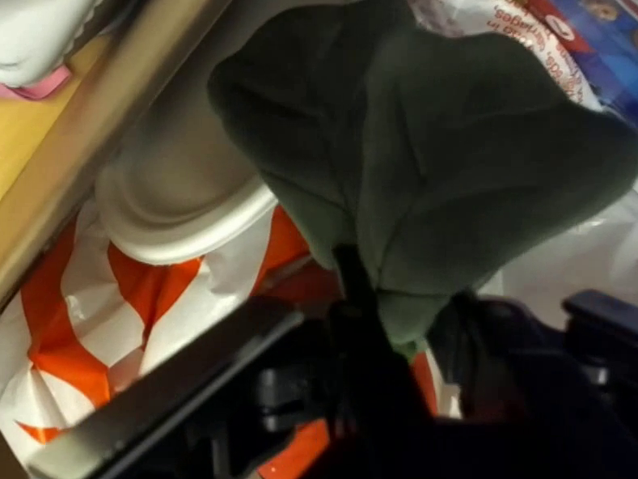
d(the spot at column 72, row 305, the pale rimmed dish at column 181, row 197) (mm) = 56
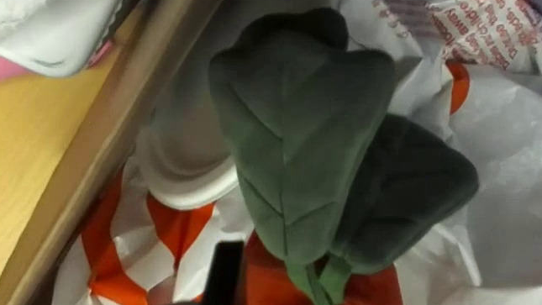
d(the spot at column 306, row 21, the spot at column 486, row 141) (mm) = 126
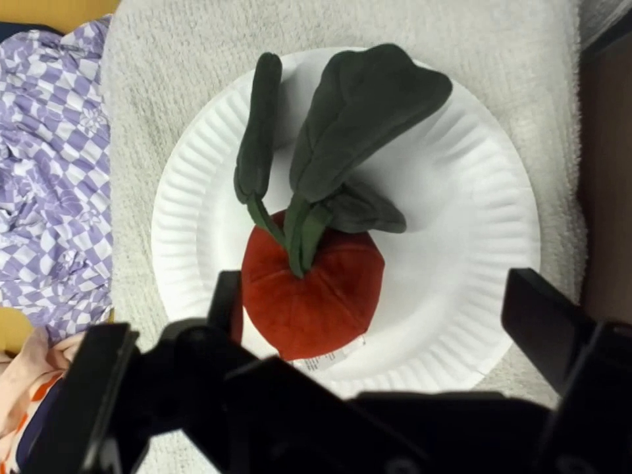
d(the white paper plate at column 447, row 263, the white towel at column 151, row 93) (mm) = 206
